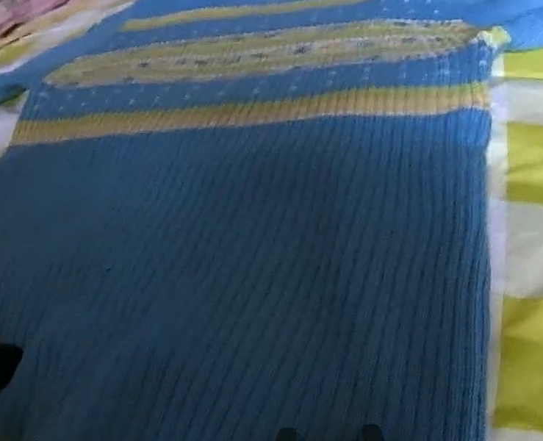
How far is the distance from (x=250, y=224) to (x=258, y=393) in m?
0.085

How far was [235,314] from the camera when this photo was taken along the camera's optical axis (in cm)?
20.2

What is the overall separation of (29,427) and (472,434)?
0.164 m

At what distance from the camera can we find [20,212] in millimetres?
304

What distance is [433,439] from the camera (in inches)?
5.83

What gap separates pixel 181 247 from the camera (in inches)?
9.42

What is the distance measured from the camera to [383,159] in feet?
0.822

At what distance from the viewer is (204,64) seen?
0.382m

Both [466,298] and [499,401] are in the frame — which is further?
[466,298]

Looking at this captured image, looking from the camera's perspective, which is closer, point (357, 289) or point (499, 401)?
point (499, 401)

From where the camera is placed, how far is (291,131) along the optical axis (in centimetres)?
28.6

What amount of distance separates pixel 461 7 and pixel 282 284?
0.263 m

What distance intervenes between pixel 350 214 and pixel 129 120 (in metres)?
0.184

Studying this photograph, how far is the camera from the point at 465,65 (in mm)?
286

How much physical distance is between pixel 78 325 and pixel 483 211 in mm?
174

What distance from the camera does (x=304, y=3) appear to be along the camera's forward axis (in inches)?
16.76

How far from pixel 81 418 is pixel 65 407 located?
1.1cm

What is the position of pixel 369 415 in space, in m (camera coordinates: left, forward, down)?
(-0.030, 0.159, 0.060)

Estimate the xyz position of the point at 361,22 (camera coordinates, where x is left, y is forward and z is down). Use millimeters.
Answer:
(-60, 369, -142)

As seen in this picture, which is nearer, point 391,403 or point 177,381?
point 391,403

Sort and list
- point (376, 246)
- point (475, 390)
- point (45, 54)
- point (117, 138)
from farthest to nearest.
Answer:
point (45, 54)
point (117, 138)
point (376, 246)
point (475, 390)

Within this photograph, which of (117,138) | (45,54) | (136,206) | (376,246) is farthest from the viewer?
(45,54)

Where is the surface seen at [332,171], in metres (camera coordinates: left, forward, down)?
(-0.028, 0.252, -0.023)
